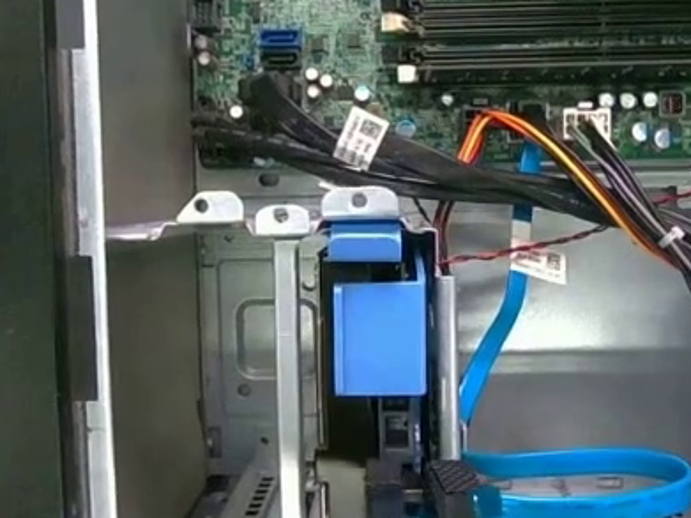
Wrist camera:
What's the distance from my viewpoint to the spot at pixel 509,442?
32.4 centimeters
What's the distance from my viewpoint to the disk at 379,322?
16.2 centimeters
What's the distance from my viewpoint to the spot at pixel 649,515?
16.7 centimeters
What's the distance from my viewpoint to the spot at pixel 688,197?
29.4 centimeters
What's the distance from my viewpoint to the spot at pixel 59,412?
15.2 centimeters
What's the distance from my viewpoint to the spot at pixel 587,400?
32.0 centimeters
